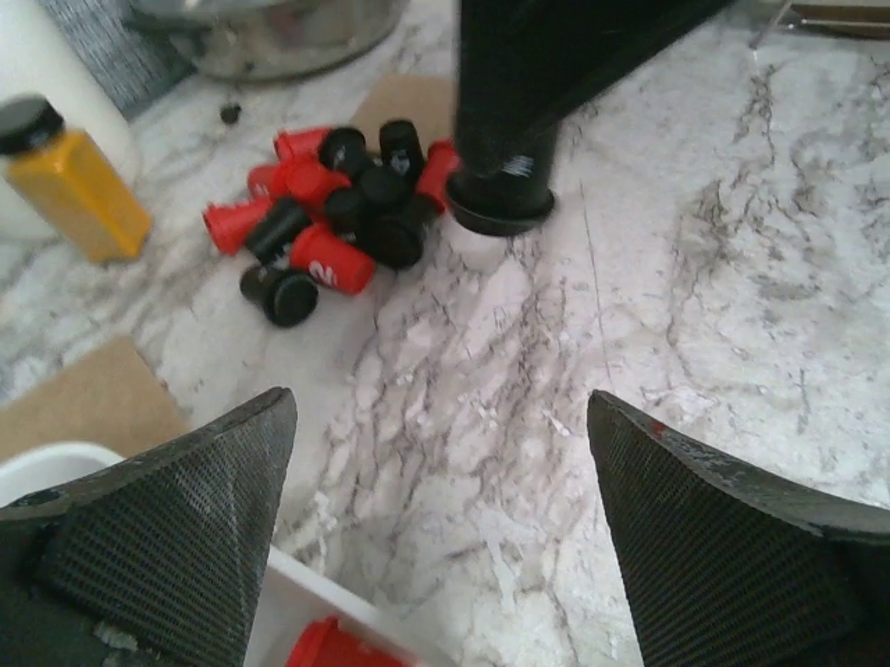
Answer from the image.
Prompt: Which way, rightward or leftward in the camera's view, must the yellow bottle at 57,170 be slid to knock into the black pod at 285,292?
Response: Rightward

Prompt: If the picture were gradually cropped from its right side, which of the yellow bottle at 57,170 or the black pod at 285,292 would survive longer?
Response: The yellow bottle

